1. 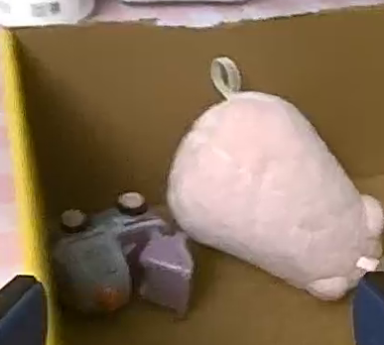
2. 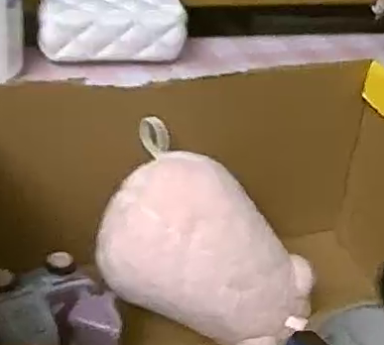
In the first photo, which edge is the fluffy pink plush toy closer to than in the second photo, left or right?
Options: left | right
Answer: right
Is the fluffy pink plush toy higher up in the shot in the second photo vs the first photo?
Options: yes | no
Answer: no
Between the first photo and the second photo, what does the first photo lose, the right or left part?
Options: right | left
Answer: right
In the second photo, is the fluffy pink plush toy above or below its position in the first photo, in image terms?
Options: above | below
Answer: below
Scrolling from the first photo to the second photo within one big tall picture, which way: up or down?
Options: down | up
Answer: up
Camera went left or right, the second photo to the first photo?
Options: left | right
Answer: left
